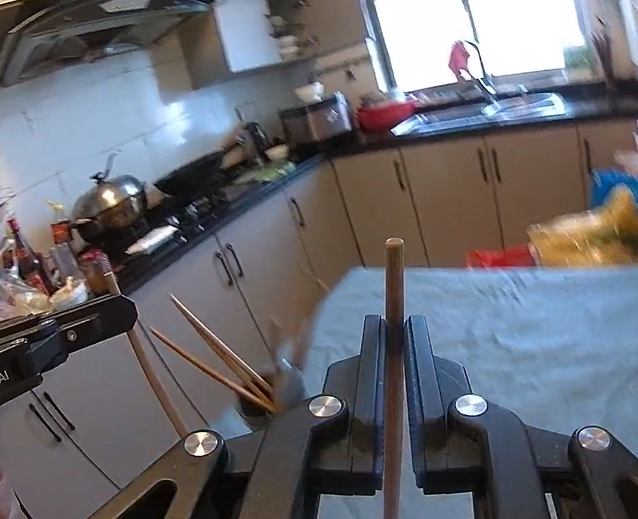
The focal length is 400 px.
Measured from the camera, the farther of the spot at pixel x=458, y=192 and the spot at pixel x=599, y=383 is the spot at pixel x=458, y=192.
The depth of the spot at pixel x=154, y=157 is 5 feet.
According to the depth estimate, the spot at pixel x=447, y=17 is 6 feet from the camera.
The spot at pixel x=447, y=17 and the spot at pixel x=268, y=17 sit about 3 feet from each other.
